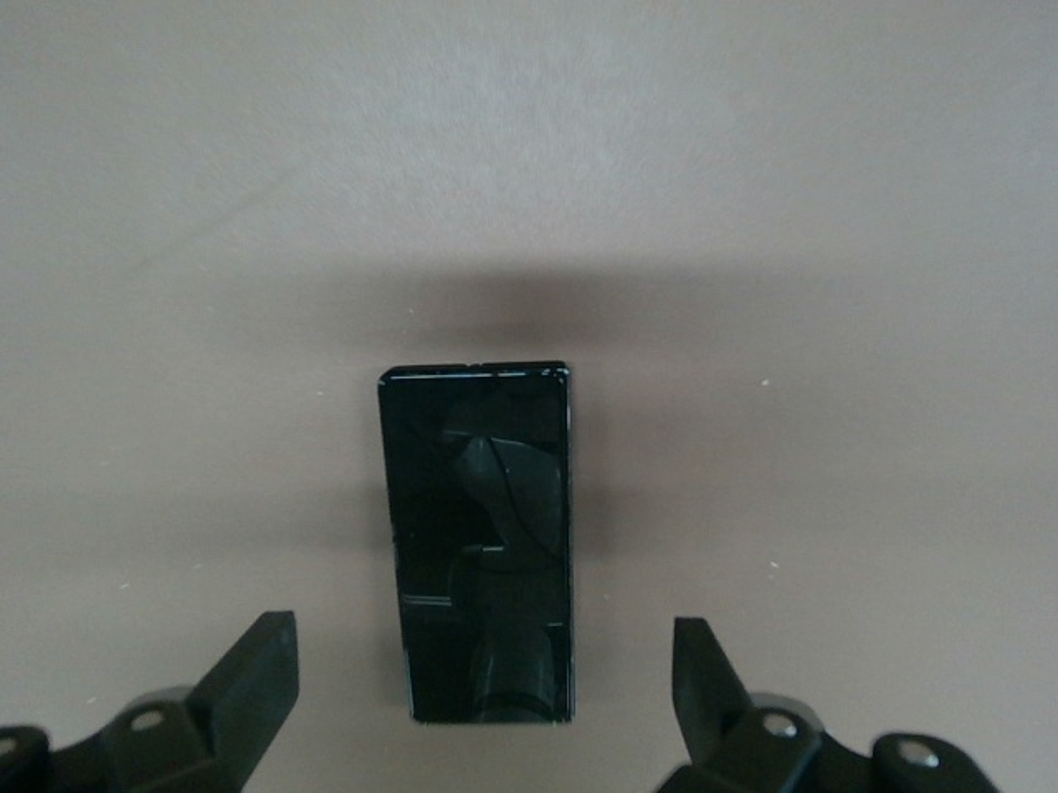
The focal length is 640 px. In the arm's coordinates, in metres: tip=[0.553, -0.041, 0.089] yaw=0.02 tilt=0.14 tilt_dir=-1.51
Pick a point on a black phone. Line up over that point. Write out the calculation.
Black phone: pixel (475, 436)
Where the gripper would land: (501, 499)
Gap right in the picture ≈ -0.008 m
Gap up in the picture ≈ 0.026 m
Picture right, in the arm's axes = (cos(yaw), sin(yaw)) = (cos(0.02), sin(0.02)) = (1.000, 0.020)
Picture up, in the arm's axes = (-sin(yaw), cos(yaw)) = (-0.020, 1.000)
Move = gap right * picture right + gap up * picture up = -0.008 * (1.000, 0.020) + 0.026 * (-0.020, 1.000) = (-0.009, 0.026) m
Target = tip + move = (0.553, -0.041) + (-0.009, 0.026) = (0.544, -0.015) m
Length of the move = sqrt((-0.009)^2 + 0.026^2) = 0.028 m
Lined up to begin with (within 0.02 m)? 0.028 >= 0.02, so no
